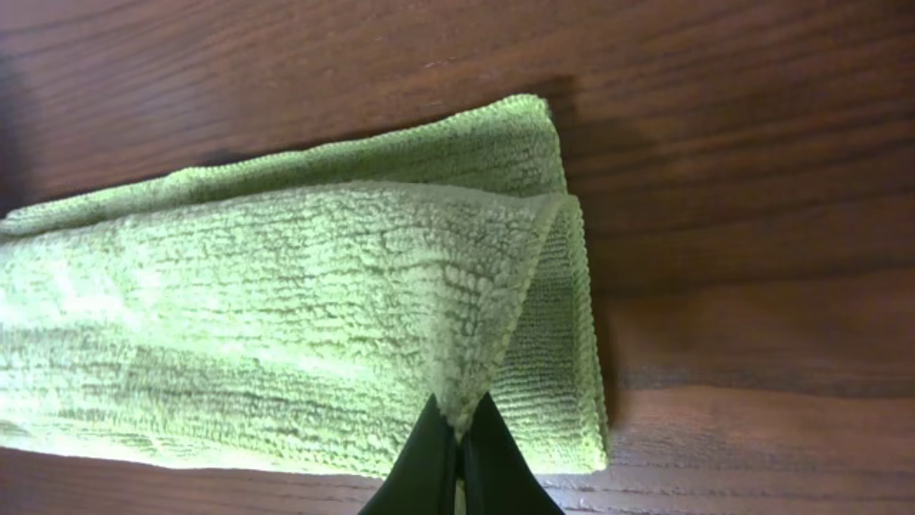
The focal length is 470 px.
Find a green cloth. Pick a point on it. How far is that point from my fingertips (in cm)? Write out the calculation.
Where the fingertips would meet: at (452, 425), depth ~ 9.5 cm
Green cloth: at (249, 301), depth ~ 14.8 cm
Forward = object depth - fingertip depth = 14.8 - 9.5 = 5.3 cm
Right of the fingertips ~ -6.5 cm
Down from the fingertips ~ -2.0 cm
Distance = sqrt(forward**2 + right**2 + down**2) = sqrt(5.3**2 + (-6.5)**2 + (-2.0)**2) = 8.6 cm
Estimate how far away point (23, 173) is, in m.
0.249
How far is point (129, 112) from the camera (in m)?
0.218
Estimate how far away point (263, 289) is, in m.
0.145
